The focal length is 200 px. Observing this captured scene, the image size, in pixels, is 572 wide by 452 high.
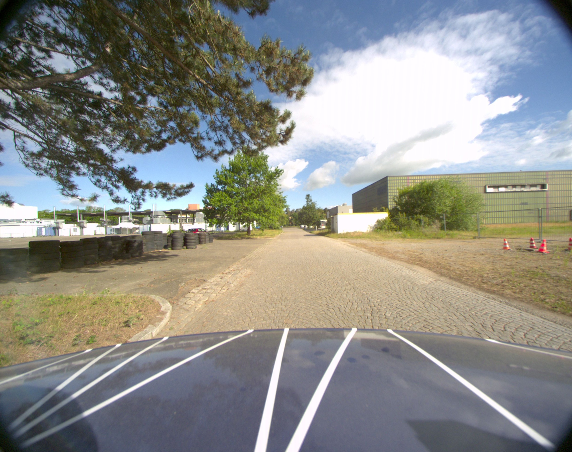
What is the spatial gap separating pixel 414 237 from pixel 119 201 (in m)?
20.3

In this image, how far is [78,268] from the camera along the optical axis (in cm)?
810

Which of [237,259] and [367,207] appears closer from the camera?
[237,259]

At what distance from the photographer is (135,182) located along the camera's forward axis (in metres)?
6.99

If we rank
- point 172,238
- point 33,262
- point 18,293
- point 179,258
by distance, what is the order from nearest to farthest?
point 18,293, point 33,262, point 179,258, point 172,238

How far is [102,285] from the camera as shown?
592cm

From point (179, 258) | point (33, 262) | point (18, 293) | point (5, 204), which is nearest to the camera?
point (5, 204)

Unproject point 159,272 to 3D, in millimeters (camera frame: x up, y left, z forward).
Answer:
(-1631, 4714, 7437)

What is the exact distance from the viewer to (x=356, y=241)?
55.0 feet

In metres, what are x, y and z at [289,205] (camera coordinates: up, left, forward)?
(2.91, -0.33, 25.85)

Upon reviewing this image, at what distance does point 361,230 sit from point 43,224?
309 ft

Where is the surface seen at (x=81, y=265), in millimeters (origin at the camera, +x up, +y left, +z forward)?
(-1512, 8406, 8192)

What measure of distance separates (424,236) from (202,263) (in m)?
18.3

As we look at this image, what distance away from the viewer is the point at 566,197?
123 feet

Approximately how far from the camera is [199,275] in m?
6.61

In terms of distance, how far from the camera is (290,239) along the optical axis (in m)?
22.4

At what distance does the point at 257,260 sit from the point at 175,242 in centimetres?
669

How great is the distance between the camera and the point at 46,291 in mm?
5540

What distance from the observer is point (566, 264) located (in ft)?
20.9

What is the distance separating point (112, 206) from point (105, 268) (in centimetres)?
425

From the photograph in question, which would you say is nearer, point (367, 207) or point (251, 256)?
point (251, 256)

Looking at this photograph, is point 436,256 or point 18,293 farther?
point 436,256

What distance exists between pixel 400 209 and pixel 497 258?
23020 millimetres
